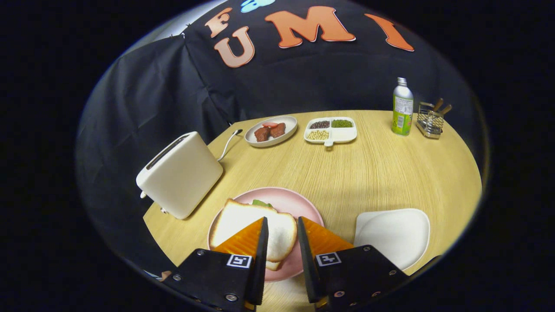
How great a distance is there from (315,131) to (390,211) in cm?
33.5

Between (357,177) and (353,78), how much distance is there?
0.534 m

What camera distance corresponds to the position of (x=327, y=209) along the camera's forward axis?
22.9 centimetres

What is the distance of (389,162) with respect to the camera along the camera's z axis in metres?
0.256

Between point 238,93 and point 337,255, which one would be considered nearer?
point 337,255

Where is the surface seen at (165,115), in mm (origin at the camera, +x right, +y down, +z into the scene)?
(-830, -377, 703)

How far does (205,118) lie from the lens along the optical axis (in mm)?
958

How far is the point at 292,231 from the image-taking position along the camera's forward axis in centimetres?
17.8

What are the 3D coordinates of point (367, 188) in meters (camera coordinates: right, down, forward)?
(0.162, 0.059, 0.232)

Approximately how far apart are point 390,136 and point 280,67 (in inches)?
24.91

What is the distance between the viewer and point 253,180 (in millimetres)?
354

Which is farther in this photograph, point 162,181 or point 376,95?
point 376,95

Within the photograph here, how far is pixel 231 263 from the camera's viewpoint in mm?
56

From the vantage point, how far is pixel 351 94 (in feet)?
1.746

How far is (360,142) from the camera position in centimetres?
33.8

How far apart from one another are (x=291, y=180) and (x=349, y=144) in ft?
0.625

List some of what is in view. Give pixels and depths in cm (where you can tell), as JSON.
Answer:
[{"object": "leafy greens", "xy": [261, 203]}, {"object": "white toaster", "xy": [180, 173], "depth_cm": 26.9}, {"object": "pink plate", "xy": [303, 203], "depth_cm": 22.5}, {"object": "wire utensil holder", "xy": [430, 118]}, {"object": "green bottle", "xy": [402, 107]}, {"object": "white tray", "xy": [396, 234]}]

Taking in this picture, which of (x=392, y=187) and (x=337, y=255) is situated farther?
(x=392, y=187)
